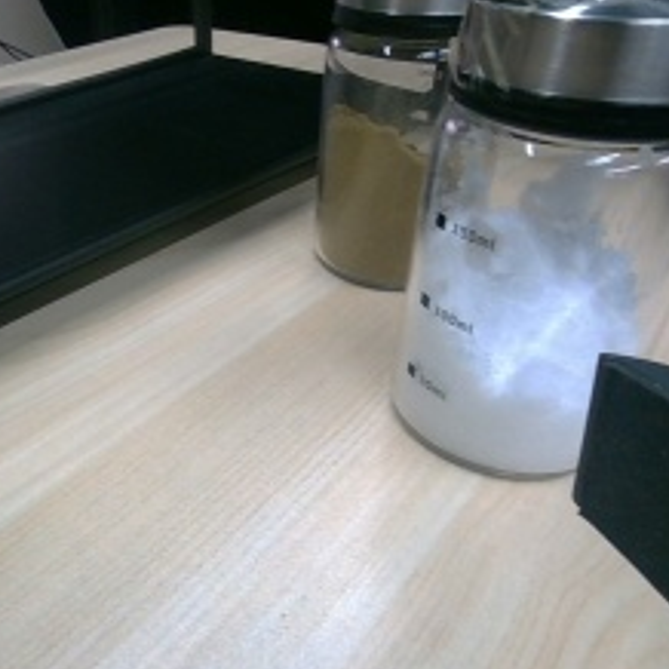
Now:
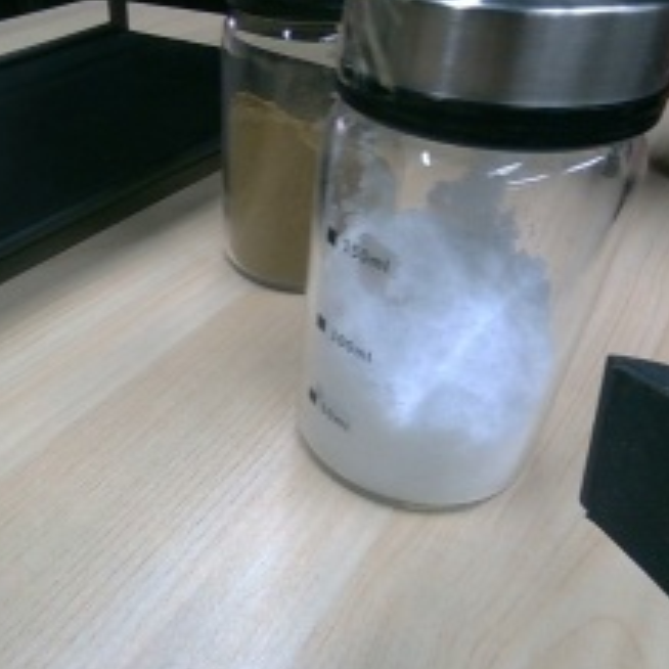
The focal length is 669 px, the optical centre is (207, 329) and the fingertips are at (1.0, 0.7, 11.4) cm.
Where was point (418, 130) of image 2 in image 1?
[527, 124]
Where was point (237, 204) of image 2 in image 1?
[332, 206]
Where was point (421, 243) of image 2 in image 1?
[515, 236]
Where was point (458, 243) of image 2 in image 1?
[548, 239]
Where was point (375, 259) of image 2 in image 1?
[483, 238]
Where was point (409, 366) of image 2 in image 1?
[503, 344]
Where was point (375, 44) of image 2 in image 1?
[493, 51]
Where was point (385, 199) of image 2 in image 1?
[480, 198]
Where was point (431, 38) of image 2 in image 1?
[541, 45]
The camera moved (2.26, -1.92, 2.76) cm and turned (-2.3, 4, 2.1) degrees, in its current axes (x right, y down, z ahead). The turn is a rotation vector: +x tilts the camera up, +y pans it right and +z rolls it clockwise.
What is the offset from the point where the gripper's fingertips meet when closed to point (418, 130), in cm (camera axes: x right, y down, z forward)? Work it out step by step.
In image 1: (527, 124)
Lens distortion: small
With the camera's turn undone = (527, 124) rotated by (2.3, -4, -2.1) degrees = (467, 90)
Disparity in x = 467 - 418 = 49 px
Pixels from centre = 467 - 207 = 260 px
Depth = (focal length · move right - pixels from centre · move ahead) / disparity = (669 · 2.26 - 260 · 2.76) / 49 = (1511.94 - 717.6) / 49 = 794.34 / 49 = 16.2 cm
Right of the camera = (x - centre x) · depth / focal length = (418 - 207) · 16.2 / 669 = 5.1 cm
Down from the camera = (y - centre y) · depth / focal length = (130 - 329) · 16.2 / 669 = -4.8 cm
Offset = (right, down, depth) - fingertips = (5.1, -4.8, 16.2) - (1.0, 0.7, 11.4) = (4.1, -5.5, 4.8) cm
If I closed now, would that point be between the fingertips? no
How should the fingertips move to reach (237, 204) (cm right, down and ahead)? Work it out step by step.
In image 1: (332, 206)
Lens distortion: small
With the camera's turn undone = (332, 206) rotated by (2.3, -4, -2.1) degrees = (280, 176)
Disparity in x = 280 - 237 = 43 px
Pixels from centre = 280 - 207 = 73 px
Depth = (focal length · move right - pixels from centre · move ahead) / disparity = (669 · 2.26 - 73 · 2.76) / 43 = (1511.94 - 201.48) / 43 = 1310.46 / 43 = 30.5 cm
Right of the camera = (x - centre x) · depth / focal length = (237 - 207) · 30.5 / 669 = 1.4 cm
Down from the camera = (y - centre y) · depth / focal length = (204 - 329) · 30.5 / 669 = -5.7 cm
Offset = (right, down, depth) - fingertips = (1.4, -5.7, 30.5) - (1.0, 0.7, 11.4) = (0.4, -6.4, 19.1) cm
If I closed now, would that point be between the fingertips? no
